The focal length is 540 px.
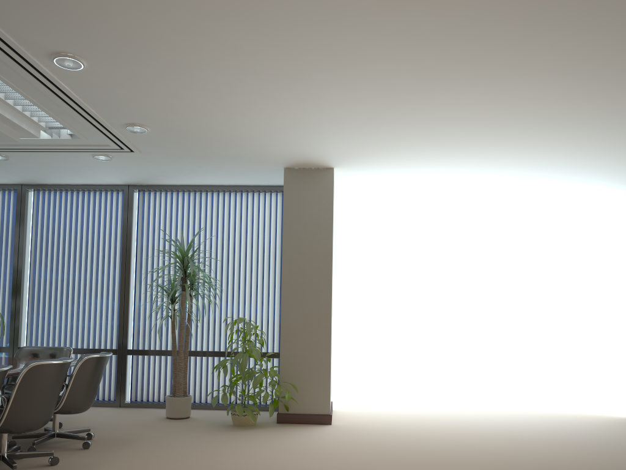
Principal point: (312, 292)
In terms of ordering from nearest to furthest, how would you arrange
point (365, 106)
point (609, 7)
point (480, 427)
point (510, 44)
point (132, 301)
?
point (609, 7)
point (510, 44)
point (365, 106)
point (480, 427)
point (132, 301)

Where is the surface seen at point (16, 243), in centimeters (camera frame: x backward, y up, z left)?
(-747, 67, 410)

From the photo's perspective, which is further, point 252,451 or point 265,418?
point 265,418

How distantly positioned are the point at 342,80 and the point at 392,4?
1022 millimetres

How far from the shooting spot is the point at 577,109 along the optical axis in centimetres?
462

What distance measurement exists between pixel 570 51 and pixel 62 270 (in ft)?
22.0

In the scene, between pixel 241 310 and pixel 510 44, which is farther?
pixel 241 310

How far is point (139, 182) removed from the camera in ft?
23.9

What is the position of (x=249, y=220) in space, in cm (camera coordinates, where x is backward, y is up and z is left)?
(-746, 100, 88)

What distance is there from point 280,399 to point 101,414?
2.29 meters

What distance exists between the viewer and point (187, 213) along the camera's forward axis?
748 centimetres

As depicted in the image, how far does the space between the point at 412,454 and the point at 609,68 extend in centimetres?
347

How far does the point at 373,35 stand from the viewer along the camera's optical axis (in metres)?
3.51

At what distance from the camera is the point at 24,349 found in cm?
610

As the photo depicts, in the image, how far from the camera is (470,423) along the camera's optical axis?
6.56m

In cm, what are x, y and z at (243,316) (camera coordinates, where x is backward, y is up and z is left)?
(-742, -33, 95)

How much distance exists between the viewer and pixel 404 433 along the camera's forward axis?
584 cm

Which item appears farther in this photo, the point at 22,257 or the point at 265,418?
the point at 22,257

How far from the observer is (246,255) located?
7.47 metres

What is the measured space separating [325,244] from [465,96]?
2.50m

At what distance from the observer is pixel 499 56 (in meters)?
3.75

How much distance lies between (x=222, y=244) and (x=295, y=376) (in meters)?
2.27

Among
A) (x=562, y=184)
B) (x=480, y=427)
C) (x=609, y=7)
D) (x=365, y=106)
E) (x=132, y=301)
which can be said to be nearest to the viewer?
(x=609, y=7)
